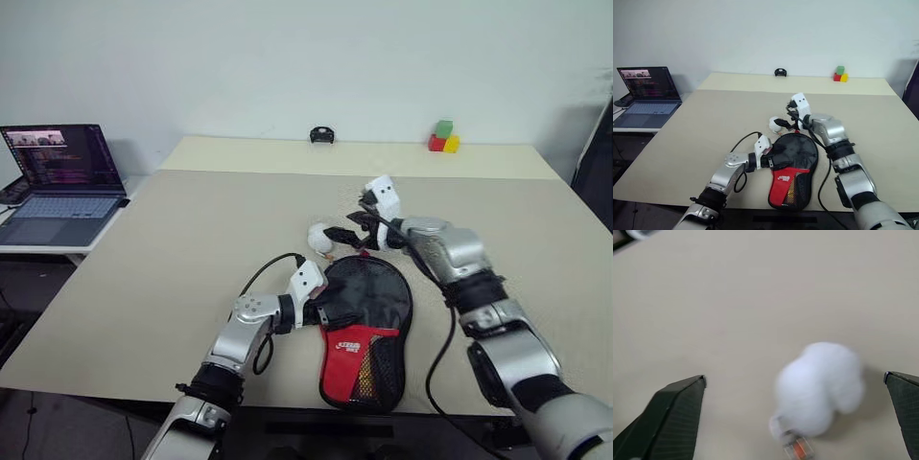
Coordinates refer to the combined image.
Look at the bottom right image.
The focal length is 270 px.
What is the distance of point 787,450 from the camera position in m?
0.177

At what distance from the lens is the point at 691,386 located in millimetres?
88

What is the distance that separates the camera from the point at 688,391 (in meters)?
0.084

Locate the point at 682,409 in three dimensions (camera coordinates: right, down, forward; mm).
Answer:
(-24, 19, 78)

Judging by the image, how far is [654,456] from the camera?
0.061m

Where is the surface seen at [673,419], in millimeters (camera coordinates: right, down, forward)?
(-24, 20, 71)

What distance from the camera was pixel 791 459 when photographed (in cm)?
17.2

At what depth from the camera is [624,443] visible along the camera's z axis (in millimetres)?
61

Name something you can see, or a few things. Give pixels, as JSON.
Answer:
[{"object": "small fluffy white ball charm", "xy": [819, 385]}]

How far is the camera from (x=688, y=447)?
0.081 meters

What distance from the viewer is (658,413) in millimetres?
69

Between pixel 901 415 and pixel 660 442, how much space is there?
0.078 meters
